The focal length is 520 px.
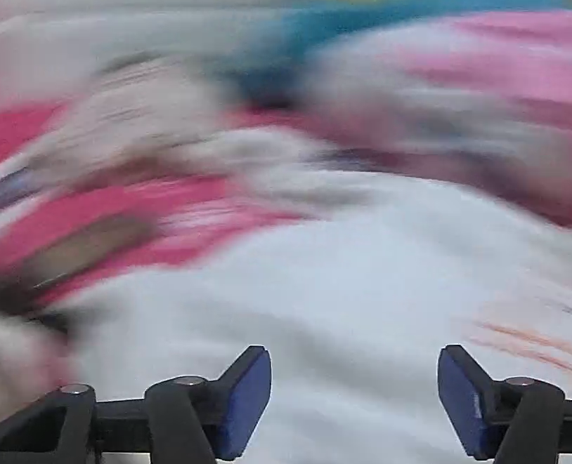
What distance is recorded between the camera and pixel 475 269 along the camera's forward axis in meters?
0.393

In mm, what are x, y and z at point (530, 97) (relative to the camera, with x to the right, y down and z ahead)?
(251, -143, 491)

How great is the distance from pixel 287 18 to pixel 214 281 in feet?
2.449

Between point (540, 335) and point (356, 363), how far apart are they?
0.421 feet

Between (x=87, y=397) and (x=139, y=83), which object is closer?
(x=87, y=397)

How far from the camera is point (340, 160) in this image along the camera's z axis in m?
0.737

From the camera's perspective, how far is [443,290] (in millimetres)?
377

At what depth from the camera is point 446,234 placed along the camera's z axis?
44.1 centimetres

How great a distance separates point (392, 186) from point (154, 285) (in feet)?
0.924

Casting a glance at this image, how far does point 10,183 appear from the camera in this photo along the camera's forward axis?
23.58 inches

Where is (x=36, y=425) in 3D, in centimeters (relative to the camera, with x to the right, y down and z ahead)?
(-4.3, 3.2, 7.7)

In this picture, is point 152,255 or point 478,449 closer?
point 478,449

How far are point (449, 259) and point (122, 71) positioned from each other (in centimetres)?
67.3

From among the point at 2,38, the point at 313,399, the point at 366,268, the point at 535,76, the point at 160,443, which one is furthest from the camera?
the point at 2,38

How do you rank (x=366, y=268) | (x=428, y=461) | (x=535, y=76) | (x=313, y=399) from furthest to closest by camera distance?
(x=535, y=76) > (x=366, y=268) > (x=313, y=399) > (x=428, y=461)

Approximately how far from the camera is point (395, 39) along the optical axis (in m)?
0.682

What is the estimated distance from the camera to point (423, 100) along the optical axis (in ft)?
1.916

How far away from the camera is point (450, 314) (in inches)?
13.80

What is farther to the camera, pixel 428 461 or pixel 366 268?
pixel 366 268

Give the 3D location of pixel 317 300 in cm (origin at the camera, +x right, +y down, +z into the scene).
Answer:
(2.2, 4.9, 37.0)

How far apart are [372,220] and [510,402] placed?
395 millimetres

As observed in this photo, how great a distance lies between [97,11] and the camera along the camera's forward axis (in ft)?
3.483

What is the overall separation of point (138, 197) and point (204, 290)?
0.226 m
